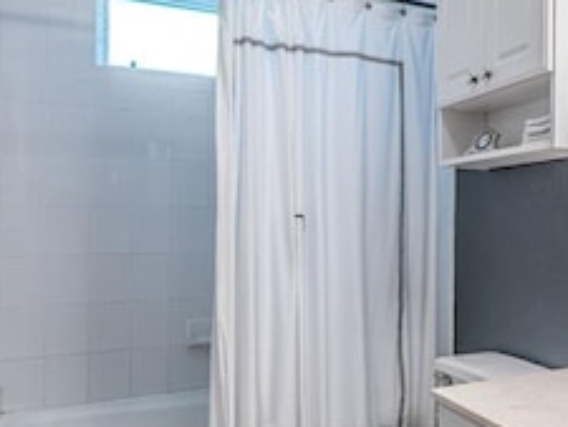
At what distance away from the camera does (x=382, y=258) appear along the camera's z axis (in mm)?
2326

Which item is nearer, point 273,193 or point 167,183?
point 273,193

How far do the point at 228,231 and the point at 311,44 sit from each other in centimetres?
70

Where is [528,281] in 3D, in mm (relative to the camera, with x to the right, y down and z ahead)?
(770, 215, 1889)

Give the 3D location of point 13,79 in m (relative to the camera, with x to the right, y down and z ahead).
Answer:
(-0.97, -0.50, 2.83)

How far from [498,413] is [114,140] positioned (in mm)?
2181

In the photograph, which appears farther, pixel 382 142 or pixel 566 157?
pixel 382 142

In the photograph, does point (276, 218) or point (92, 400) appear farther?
point (92, 400)

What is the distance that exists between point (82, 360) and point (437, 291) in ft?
4.79

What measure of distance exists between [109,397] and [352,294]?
1.19 meters

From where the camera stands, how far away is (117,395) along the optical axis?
2879 mm

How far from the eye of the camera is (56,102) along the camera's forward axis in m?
2.87

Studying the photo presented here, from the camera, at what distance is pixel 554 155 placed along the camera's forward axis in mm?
1702

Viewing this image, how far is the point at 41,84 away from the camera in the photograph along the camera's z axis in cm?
285

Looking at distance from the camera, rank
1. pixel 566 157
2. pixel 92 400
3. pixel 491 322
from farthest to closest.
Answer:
pixel 92 400 > pixel 491 322 > pixel 566 157

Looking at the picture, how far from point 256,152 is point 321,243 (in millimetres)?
374

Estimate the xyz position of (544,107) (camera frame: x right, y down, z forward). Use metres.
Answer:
(0.76, -0.31, 1.77)

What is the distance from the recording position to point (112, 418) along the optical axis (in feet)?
9.06

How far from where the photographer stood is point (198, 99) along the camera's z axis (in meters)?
2.99

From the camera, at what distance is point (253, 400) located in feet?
7.15

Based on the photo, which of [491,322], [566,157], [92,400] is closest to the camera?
[566,157]

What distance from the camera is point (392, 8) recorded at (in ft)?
7.79

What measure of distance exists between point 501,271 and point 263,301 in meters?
0.80
